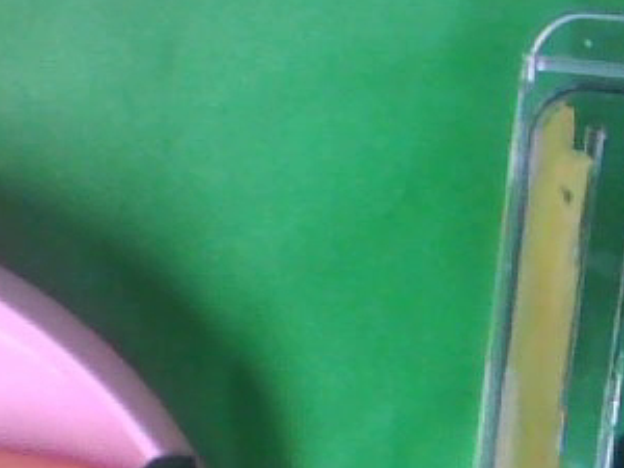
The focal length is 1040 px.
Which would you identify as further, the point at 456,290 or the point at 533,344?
the point at 456,290

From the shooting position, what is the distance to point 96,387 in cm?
20.2

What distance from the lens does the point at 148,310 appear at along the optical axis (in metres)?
0.24

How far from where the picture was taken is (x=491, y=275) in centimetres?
22.3

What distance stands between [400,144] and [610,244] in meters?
0.05

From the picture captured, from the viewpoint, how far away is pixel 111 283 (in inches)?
9.32

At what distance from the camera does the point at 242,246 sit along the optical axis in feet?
0.76

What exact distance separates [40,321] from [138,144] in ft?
0.15

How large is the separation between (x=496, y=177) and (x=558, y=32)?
1.28 inches

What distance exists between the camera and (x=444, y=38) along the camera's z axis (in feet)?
0.71

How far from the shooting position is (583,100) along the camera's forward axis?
214 mm

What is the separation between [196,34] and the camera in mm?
224

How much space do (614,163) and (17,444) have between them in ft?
0.48

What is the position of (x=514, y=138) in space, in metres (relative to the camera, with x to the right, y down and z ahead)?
(0.043, -0.020, 0.217)

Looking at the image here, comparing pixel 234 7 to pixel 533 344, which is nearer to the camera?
pixel 533 344

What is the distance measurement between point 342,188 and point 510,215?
0.121 ft

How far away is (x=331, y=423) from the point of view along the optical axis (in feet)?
0.77

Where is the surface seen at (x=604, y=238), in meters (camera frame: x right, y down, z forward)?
(0.062, 0.001, 0.218)

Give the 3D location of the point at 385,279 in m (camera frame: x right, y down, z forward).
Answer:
(0.016, 0.010, 0.227)

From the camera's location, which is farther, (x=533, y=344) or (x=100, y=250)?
(x=100, y=250)

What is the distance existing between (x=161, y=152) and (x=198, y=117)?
0.45 inches
